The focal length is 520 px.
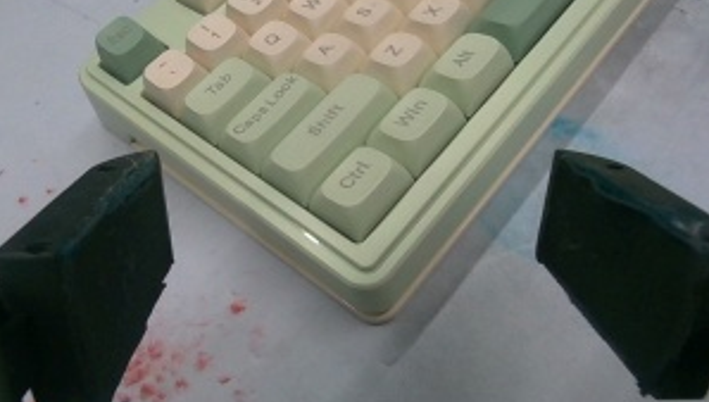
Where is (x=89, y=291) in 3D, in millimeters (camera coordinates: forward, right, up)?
(73, -39, -13)

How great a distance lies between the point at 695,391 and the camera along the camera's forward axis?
0.259ft

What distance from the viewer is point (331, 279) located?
13.2 centimetres

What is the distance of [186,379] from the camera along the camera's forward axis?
0.140m

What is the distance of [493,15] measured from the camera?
151mm

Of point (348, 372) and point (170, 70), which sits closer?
point (348, 372)

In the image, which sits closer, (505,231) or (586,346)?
(586,346)

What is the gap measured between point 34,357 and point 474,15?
143mm

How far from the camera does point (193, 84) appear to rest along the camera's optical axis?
16.1 cm

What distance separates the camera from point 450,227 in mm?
139

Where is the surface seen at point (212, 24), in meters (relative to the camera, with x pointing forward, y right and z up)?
(0.168, -0.046, 0.058)

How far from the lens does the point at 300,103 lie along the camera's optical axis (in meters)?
0.148

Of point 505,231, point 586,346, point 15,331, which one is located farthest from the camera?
point 505,231

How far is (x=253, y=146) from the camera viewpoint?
142 mm

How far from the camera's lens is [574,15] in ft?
0.508

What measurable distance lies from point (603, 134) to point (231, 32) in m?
0.118

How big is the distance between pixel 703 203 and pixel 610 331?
0.239 feet

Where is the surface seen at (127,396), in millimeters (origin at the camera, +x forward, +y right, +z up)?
(141, -64, -55)

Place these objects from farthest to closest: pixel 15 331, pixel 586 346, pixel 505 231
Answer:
pixel 505 231
pixel 586 346
pixel 15 331

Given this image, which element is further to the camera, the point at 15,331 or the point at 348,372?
the point at 348,372

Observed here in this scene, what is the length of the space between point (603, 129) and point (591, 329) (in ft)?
0.204

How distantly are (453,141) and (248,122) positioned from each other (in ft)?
0.188
